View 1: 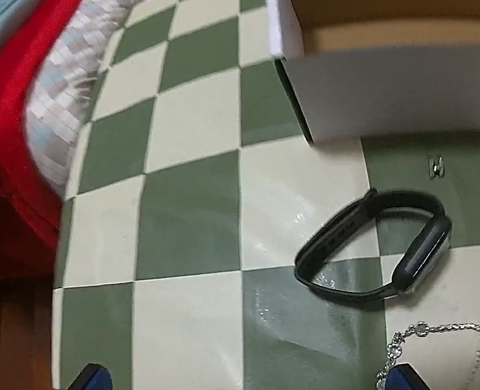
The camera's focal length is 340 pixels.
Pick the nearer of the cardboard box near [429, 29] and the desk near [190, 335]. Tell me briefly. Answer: The desk, it seems.
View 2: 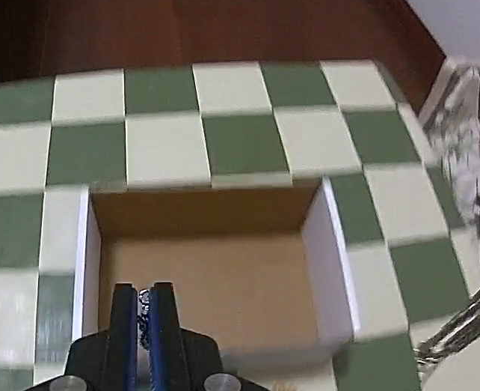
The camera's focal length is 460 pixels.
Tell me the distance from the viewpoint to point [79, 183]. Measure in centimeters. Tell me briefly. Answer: Approximately 39 cm.
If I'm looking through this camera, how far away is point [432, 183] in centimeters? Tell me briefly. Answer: It's about 44 cm away.
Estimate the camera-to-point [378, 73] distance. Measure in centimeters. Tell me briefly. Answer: Maybe 52 cm.
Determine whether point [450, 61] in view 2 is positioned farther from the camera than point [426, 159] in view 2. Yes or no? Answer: yes
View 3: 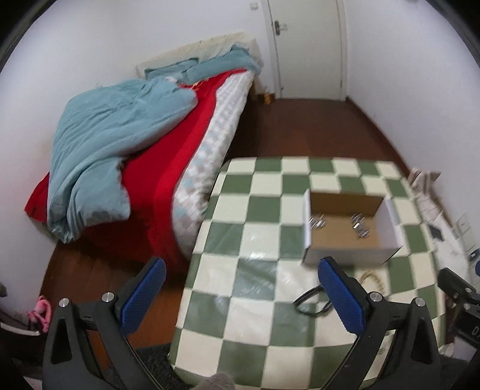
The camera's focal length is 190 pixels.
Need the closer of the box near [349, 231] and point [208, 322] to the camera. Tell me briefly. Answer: Point [208, 322].
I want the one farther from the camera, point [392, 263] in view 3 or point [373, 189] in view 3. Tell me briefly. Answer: Point [373, 189] in view 3, I'd say.
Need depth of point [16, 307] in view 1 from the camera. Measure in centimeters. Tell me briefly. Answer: About 89 cm from the camera.
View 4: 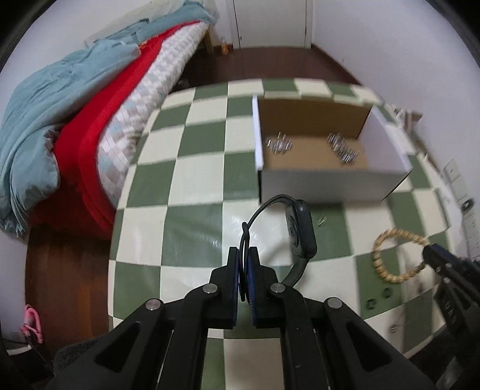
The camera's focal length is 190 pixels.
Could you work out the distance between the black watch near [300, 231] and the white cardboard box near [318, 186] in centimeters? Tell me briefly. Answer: About 8 cm.
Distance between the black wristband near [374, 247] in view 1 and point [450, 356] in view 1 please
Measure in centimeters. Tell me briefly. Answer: They're about 7 cm apart.
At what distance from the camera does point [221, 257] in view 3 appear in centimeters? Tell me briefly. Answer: The camera is 34 cm from point [221, 257] in view 3.
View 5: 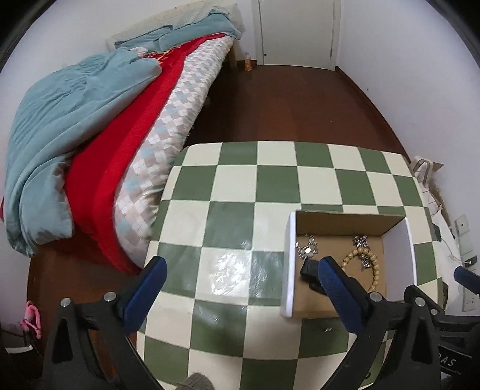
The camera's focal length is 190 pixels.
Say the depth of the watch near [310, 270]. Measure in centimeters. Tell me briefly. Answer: 18 cm or so.
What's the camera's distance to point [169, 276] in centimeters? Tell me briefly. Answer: 25 cm from the camera.
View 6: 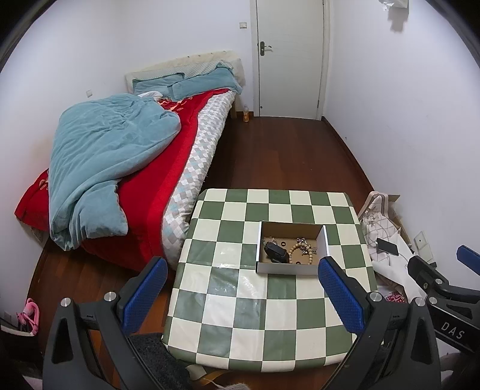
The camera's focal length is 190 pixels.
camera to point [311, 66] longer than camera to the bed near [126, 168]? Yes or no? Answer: yes
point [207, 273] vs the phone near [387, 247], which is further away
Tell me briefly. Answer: My answer is the phone near [387, 247].
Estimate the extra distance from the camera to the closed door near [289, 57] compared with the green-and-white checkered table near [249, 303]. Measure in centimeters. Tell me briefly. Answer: by 119 cm
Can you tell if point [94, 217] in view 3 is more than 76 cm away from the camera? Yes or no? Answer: no
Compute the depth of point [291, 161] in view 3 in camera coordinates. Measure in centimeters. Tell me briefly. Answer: Maybe 49 cm.
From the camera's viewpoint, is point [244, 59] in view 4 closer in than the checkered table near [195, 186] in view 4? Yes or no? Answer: no
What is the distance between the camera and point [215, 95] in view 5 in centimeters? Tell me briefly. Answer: The camera is 132 cm from point [215, 95] in view 5.
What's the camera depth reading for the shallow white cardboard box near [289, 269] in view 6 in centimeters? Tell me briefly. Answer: I'd say 42 cm.
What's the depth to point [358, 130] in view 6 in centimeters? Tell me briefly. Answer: I'd say 131 cm.
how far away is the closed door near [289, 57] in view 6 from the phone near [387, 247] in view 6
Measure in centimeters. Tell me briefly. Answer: That's roughly 213 cm.
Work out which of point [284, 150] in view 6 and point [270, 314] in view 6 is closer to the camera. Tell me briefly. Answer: Point [270, 314] in view 6 sits closer.
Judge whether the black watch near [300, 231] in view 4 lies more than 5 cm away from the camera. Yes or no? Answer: yes
